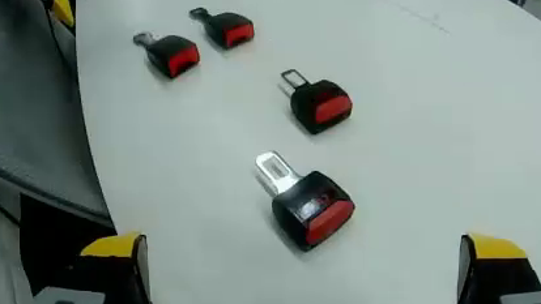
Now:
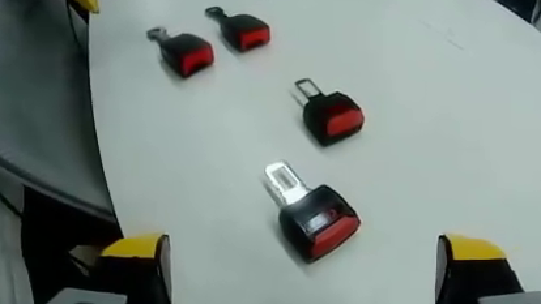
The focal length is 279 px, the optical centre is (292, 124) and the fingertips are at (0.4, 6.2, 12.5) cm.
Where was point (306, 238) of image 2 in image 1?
[300, 226]
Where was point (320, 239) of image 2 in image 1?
[314, 225]
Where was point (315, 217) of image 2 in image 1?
[307, 203]
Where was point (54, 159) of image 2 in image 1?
[49, 167]
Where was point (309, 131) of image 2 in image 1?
[297, 120]
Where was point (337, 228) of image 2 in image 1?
[331, 214]
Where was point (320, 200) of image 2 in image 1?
[312, 186]
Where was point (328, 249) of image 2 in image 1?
[324, 236]
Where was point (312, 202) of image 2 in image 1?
[304, 189]
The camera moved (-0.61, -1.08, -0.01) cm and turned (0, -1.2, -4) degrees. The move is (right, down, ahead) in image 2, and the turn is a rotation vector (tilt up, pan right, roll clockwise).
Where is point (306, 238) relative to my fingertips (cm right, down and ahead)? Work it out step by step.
In image 1: (300, 226)
Lens distortion: too large to triangulate
Depth by eye: about 19.5 cm
Right of the camera: about 1.0 cm
Down from the camera: about 8.5 cm
Offset = (right, down, depth) - fingertips = (1.0, 8.5, 19.5) - (0.4, 6.2, 12.5) = (0.6, 2.3, 7.0) cm
Would the fingertips close on that exact spot? no
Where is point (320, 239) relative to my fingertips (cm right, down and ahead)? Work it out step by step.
In image 1: (314, 225)
Lens distortion: too large to triangulate
Depth by eye: about 19.4 cm
Right of the camera: about 2.1 cm
Down from the camera: about 8.6 cm
Offset = (right, down, depth) - fingertips = (2.1, 8.6, 19.4) - (0.4, 6.2, 12.5) = (1.7, 2.4, 6.9) cm
Would the fingertips close on that exact spot? no
